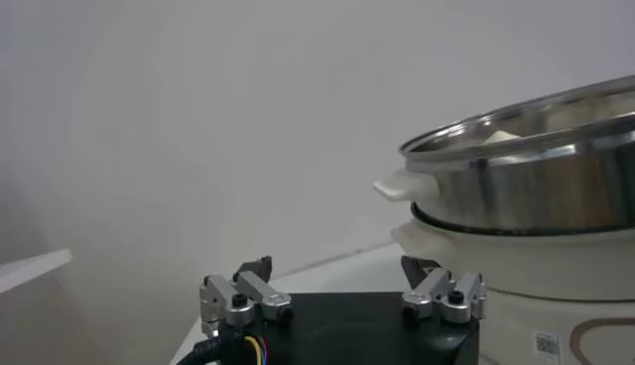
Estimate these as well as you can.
Along the camera's viewing axis, the spot at pixel (538, 278) is 10 in out.
Along the camera's viewing axis, the spot at pixel (40, 329) is 28 in out.
Along the camera's viewing axis, the spot at pixel (200, 169) is 26 in out.
Along the camera's viewing axis, the spot at pixel (112, 223) is 26 in out.
Along the camera's viewing axis, the spot at pixel (16, 91) is 24 in out.
Along the camera's viewing axis, the spot at pixel (451, 19) is 24 in out.
In this image, the depth of the spot at pixel (42, 304) is roughly 27 in.
